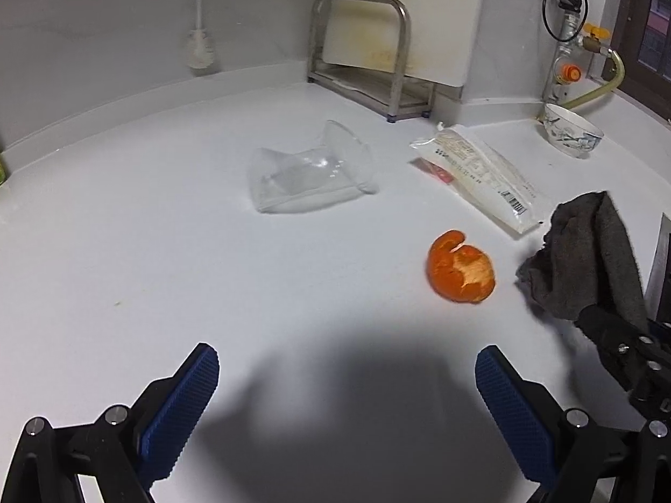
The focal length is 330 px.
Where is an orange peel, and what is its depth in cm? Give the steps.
Position in the image: (461, 273)
Opposite edges: (438, 294), (479, 249)
Apparent span = √((479 − 438)² + (294 − 249)²) = 61 px
True span ≈ 3.9 cm
Distance = focal length × true span ÷ apparent span = 330 × 3.9 ÷ 61 = 21.1 cm
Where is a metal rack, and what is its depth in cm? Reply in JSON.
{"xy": [402, 55], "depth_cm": 34.8}
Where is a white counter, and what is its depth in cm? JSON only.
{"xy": [186, 272], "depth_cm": 20.4}
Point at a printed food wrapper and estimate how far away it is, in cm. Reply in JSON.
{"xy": [482, 178], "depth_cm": 27.0}
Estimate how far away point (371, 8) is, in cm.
36.2
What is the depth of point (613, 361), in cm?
12.8
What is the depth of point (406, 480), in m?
0.13
